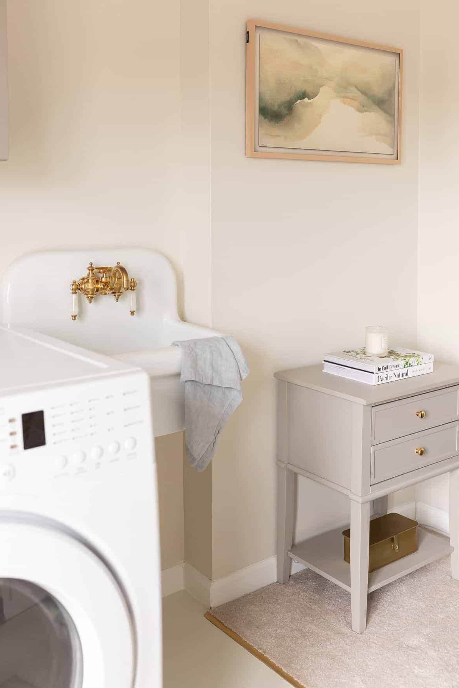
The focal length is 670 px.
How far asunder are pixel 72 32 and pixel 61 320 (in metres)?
0.77

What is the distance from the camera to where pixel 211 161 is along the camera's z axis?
1891 mm

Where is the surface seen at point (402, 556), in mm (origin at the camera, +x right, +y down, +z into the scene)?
(558, 685, 2147)

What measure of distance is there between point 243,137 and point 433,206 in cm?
87

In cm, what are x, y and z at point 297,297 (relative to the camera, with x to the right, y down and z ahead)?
(22, -15, 214)

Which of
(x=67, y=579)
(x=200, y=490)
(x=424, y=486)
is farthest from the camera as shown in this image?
(x=424, y=486)

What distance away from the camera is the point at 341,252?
2.24 m

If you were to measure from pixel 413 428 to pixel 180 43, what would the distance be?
134 cm

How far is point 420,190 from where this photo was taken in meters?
2.47

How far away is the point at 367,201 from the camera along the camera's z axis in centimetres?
229

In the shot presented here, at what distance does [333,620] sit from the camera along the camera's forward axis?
1987 millimetres

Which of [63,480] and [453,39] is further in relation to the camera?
[453,39]

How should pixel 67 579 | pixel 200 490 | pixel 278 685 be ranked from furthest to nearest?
pixel 200 490
pixel 278 685
pixel 67 579

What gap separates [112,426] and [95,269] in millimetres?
821

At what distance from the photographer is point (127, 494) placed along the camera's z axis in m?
1.11

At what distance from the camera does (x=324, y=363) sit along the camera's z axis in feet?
6.95

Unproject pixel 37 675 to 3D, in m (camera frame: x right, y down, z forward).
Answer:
(-0.30, 0.52, 1.06)

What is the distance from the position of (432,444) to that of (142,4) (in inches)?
61.1

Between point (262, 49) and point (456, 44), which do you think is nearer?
point (262, 49)

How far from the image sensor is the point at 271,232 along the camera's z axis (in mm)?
2047

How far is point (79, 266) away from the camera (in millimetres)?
1810

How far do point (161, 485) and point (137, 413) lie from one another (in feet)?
3.42
